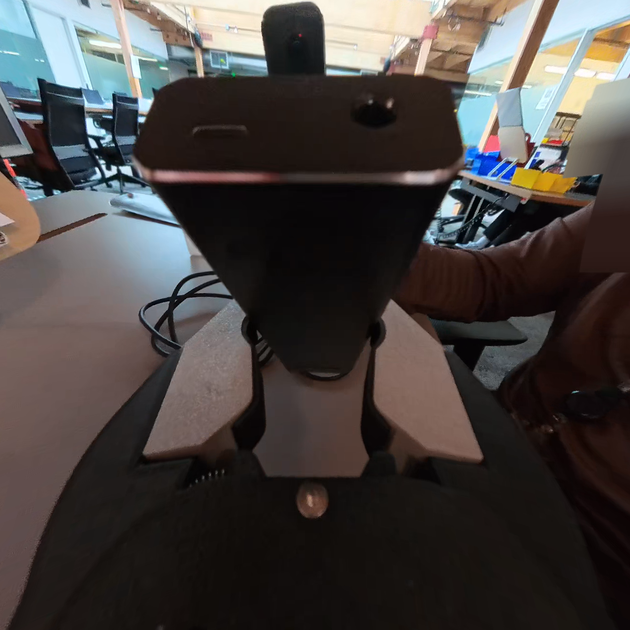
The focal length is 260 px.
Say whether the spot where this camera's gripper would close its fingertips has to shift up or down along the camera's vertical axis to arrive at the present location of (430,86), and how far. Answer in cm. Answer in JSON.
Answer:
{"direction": "up", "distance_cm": 2.3}

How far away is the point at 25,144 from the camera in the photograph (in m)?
0.675

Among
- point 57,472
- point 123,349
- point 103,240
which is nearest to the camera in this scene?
point 57,472

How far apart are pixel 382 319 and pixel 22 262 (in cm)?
49.3

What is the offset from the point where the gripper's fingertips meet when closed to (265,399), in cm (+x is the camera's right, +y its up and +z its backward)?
(-4.1, -8.6, -6.9)

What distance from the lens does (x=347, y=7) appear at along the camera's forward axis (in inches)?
192.88

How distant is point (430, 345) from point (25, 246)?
0.356m

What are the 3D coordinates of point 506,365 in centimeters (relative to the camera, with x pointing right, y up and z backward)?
(103.2, -27.0, -142.5)

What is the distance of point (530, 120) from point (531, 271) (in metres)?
5.574

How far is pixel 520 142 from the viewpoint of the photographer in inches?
71.98

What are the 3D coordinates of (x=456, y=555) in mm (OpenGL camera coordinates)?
(23, -39, -43)

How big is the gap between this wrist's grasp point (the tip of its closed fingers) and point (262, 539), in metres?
0.120

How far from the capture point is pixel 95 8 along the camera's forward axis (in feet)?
16.171

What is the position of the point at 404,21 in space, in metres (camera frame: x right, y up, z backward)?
(1.680, 5.522, -4.968)

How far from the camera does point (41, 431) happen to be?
0.596ft

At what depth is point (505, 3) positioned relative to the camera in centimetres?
448.2

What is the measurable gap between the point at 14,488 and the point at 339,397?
0.213m

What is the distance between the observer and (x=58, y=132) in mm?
1934

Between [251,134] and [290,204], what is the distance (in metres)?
0.012

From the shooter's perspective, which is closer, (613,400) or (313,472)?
(313,472)

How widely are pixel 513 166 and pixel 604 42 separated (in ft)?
11.991

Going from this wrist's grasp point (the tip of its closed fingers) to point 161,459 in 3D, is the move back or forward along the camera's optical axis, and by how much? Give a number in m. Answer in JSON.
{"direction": "back", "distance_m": 0.092}

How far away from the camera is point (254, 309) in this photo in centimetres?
9.1

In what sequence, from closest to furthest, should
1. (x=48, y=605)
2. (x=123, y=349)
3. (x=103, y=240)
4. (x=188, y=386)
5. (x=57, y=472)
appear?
(x=48, y=605) < (x=188, y=386) < (x=57, y=472) < (x=123, y=349) < (x=103, y=240)

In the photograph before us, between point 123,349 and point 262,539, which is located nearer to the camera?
point 262,539

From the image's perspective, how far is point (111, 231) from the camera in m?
0.467
